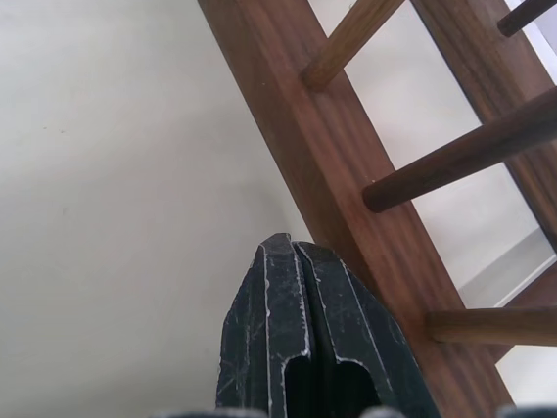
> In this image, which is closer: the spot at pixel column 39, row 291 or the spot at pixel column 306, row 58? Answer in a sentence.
That's the spot at pixel column 39, row 291.
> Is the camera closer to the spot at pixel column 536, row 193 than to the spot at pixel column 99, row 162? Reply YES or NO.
NO
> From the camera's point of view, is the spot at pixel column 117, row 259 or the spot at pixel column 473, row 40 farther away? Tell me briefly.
the spot at pixel column 473, row 40
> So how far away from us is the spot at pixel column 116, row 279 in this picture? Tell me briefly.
Somewhere near 9.8 cm.
